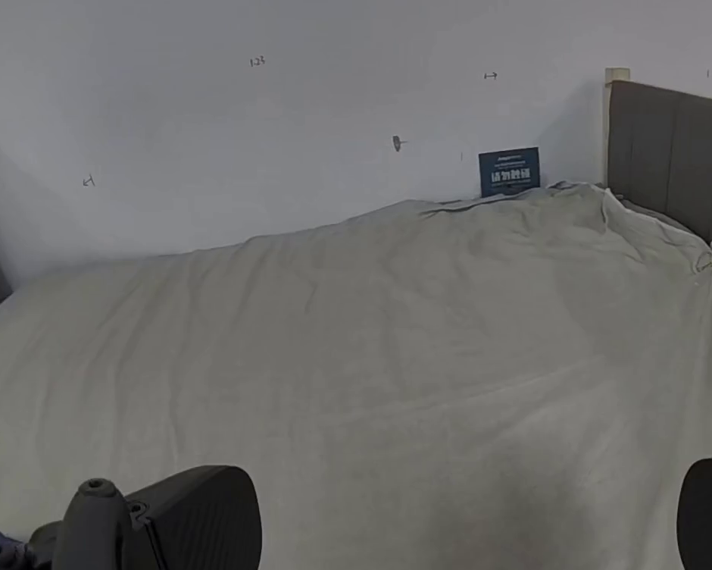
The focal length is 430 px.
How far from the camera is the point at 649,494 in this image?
0.332 m

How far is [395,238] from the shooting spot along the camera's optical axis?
0.998m

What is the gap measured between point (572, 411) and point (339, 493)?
289mm

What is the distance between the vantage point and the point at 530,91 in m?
1.032

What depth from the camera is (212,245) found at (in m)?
1.302

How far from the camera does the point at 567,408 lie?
46.1cm

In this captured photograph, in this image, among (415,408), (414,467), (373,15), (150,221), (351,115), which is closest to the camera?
(414,467)

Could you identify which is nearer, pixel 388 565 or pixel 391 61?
pixel 388 565

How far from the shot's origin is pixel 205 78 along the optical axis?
3.501 feet

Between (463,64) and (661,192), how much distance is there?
0.609m

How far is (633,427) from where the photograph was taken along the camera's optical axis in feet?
1.321

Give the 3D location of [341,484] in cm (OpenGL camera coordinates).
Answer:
(-2.6, -22.6, -46.6)

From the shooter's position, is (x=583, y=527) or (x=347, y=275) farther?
(x=347, y=275)

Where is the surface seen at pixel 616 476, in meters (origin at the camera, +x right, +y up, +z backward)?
(0.261, -0.210, -0.366)

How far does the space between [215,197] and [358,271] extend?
59.2 centimetres

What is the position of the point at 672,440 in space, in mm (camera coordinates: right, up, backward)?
(338, -183, -368)

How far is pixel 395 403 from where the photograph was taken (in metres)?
0.550

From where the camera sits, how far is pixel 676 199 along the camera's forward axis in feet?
2.263

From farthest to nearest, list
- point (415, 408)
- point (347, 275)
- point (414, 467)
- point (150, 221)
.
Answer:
point (150, 221)
point (347, 275)
point (415, 408)
point (414, 467)

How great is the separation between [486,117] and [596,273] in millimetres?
614

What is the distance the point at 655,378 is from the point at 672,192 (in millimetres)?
493

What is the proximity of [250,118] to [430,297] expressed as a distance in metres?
0.741

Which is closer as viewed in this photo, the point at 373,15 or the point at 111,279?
the point at 373,15
